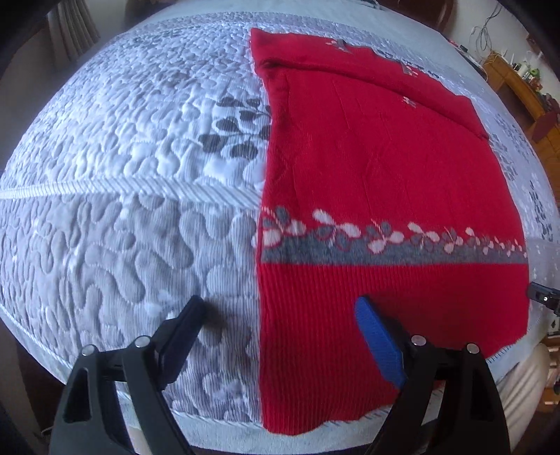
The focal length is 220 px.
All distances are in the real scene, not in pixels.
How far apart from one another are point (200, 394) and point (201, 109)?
0.765ft

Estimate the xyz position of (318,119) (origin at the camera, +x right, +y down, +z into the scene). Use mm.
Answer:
(36, -111, 176)

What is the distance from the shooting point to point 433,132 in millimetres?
208

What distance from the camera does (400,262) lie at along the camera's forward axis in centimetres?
13.4

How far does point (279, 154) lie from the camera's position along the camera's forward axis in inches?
6.05

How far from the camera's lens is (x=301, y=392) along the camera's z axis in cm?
10.1

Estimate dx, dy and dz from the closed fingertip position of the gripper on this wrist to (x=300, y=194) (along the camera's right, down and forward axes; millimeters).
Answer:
(14, -64, 12)

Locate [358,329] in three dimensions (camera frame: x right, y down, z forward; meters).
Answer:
(0.048, 0.056, 0.116)

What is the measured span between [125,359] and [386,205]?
181mm

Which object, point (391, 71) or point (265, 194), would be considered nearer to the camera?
point (265, 194)

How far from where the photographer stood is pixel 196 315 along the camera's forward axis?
3.91 inches

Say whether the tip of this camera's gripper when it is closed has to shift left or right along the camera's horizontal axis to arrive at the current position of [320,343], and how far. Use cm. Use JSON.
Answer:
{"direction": "right", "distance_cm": 2.4}

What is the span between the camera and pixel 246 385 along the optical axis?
0.345 feet

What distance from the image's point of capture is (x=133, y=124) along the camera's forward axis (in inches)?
6.07

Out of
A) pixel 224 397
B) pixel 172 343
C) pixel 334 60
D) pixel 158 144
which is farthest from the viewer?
pixel 334 60

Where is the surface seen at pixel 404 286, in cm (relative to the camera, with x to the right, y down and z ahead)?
(8.7, 3.3, 12.9)

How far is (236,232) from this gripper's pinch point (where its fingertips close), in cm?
4.6

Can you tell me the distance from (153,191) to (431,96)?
46.1cm

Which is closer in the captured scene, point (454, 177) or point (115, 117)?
point (115, 117)

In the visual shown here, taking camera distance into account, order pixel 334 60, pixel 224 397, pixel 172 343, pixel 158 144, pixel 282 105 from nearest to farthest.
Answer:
pixel 172 343 → pixel 224 397 → pixel 158 144 → pixel 282 105 → pixel 334 60

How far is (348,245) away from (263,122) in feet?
0.42

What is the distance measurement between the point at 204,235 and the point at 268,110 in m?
0.14

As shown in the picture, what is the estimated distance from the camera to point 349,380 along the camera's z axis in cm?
10.5

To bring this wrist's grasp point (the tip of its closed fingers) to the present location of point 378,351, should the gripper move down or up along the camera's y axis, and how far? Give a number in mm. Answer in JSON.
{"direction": "down", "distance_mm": 18}

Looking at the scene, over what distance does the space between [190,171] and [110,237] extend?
0.08m

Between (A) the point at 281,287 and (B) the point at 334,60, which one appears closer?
(A) the point at 281,287

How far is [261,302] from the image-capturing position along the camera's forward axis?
117 millimetres
